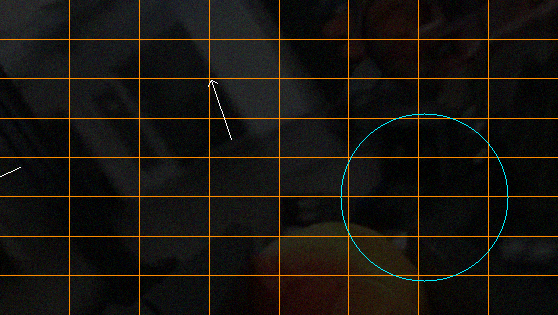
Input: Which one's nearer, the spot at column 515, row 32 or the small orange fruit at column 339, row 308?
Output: The small orange fruit at column 339, row 308.
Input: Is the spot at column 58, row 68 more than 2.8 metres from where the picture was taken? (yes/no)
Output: Yes.
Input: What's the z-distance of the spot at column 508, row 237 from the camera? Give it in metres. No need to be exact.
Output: 0.4 metres.
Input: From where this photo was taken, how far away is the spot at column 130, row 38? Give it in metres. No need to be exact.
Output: 4.9 metres.
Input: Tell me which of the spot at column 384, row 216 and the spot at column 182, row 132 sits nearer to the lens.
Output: The spot at column 384, row 216.
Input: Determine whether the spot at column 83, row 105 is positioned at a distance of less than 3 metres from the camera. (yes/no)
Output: No.
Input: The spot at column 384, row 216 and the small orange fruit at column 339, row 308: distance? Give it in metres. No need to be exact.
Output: 0.3 metres.
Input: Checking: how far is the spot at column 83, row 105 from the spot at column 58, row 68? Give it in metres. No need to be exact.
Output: 0.4 metres.
